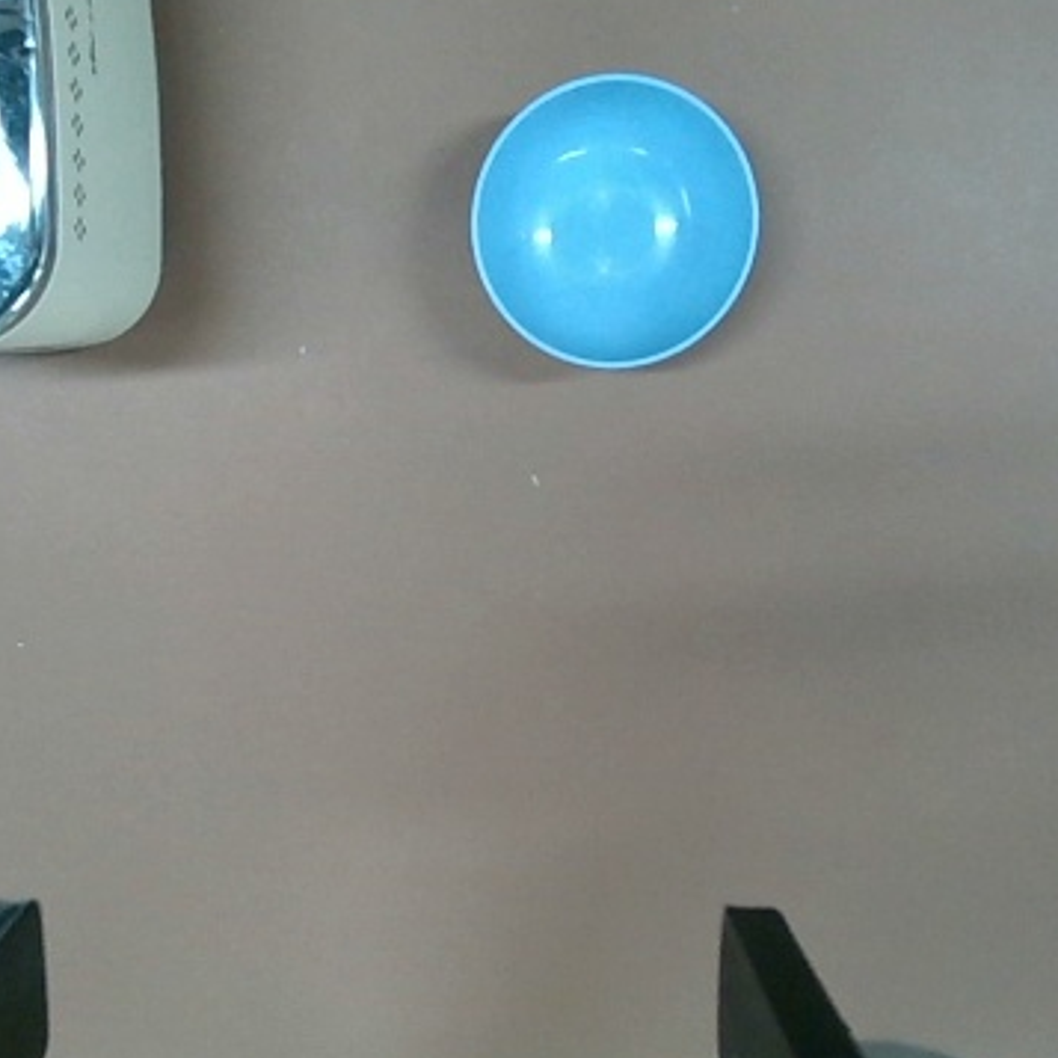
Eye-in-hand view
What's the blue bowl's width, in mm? roughly 139 mm
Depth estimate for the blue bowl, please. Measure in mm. roughly 569 mm
